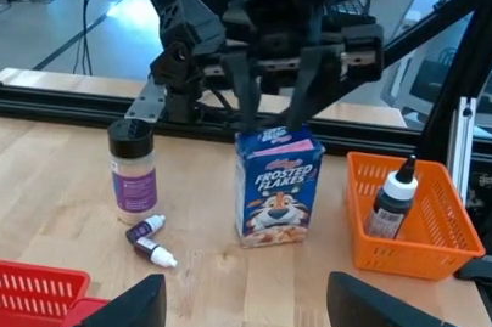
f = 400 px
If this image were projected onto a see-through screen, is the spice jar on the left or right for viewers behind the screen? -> Right
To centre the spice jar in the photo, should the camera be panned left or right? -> Left
